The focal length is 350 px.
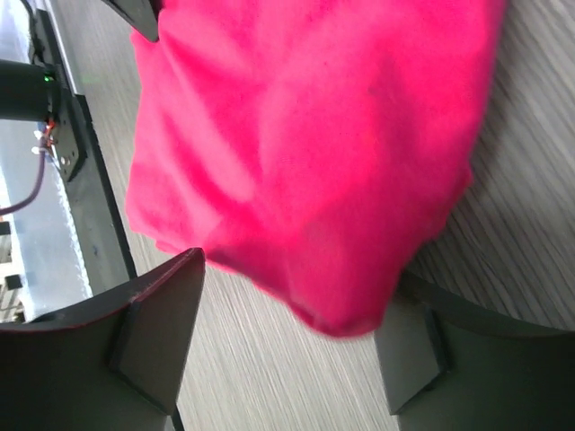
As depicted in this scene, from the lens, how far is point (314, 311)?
11.0 cm

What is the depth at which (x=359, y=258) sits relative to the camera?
104 mm

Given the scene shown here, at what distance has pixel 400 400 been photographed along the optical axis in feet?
0.340

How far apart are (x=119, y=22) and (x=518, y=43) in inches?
11.86

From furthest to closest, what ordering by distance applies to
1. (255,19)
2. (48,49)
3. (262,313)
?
1. (48,49)
2. (262,313)
3. (255,19)

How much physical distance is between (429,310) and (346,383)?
4.10 inches

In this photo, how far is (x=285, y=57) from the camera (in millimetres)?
136

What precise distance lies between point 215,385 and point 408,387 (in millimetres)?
194

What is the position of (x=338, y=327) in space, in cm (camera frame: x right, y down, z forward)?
(1.5, 3.4, 10.6)

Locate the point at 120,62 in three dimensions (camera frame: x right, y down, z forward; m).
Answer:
(-0.143, -0.130, 0.297)

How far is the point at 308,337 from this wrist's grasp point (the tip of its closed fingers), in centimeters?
5.9

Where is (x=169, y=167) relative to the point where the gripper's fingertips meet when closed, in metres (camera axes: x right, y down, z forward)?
(-0.055, -0.041, 0.021)

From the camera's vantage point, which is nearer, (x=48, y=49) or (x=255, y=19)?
(x=255, y=19)

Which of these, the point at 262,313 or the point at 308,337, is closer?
the point at 308,337

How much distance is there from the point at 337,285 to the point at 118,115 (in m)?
0.289

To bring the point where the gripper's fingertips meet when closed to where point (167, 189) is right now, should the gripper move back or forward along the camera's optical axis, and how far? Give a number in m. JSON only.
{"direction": "forward", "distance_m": 0.024}

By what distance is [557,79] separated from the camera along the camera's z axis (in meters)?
0.102

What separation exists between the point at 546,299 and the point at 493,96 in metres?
0.067

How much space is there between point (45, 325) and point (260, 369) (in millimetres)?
170

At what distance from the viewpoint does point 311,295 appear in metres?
0.111

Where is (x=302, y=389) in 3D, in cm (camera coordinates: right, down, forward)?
(0.7, 9.5, 19.1)

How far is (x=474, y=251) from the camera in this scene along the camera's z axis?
0.404 ft

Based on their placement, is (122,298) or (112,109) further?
(112,109)

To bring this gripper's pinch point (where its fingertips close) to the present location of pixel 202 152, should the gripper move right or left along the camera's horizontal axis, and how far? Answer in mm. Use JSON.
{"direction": "left", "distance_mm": 35}

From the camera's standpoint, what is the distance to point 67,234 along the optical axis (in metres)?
0.449

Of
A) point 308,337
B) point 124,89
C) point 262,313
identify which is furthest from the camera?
point 124,89

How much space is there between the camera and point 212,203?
144mm
